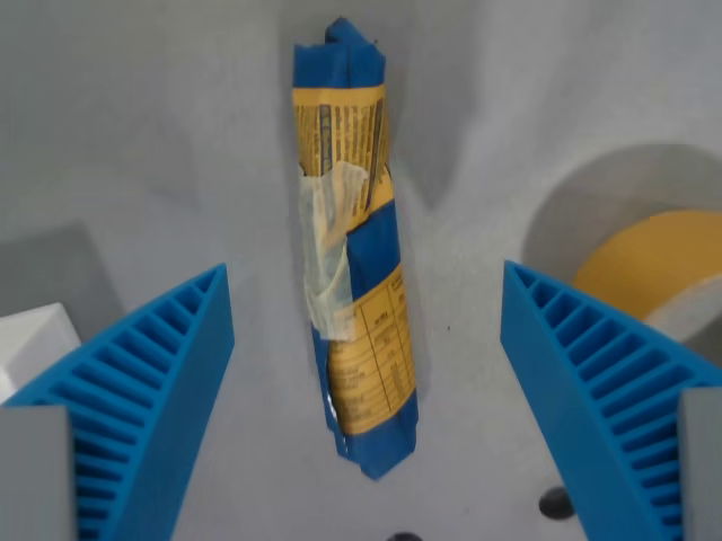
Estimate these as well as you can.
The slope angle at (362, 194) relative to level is 54 deg.
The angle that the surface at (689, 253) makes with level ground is 90 deg.
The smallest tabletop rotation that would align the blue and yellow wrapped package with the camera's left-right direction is 83 deg.
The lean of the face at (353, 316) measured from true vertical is 56 deg.
